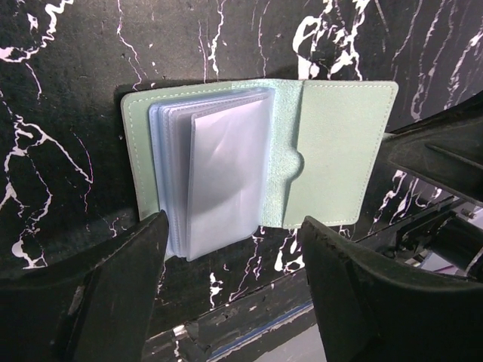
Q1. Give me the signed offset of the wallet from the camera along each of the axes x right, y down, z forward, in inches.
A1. 0.0, -0.6, 6.3

